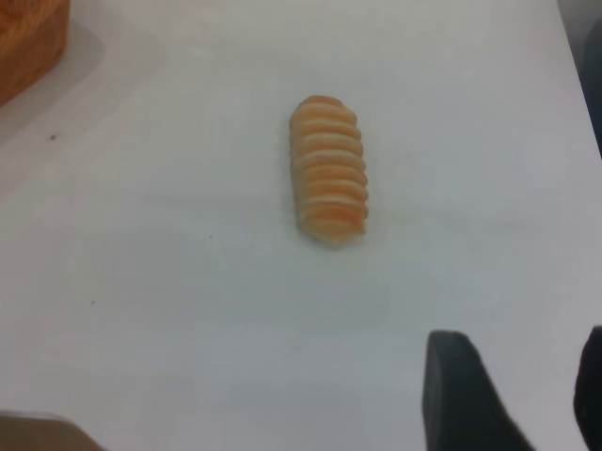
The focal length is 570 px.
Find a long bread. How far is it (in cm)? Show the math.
Position in the image: (330, 170)
Edge pixels: (292, 174), (365, 166)
Apparent size = √((365 − 292)² + (174 − 166)²) = 73 px
True size ≈ 6.1 cm
Depth = focal length × true size ÷ apparent size = 570 × 6.1 ÷ 73 = 47.6 cm
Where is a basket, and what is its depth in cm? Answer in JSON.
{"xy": [28, 41], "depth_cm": 47.8}
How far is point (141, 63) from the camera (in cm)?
56.6
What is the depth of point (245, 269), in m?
0.46
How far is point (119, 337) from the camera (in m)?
0.42
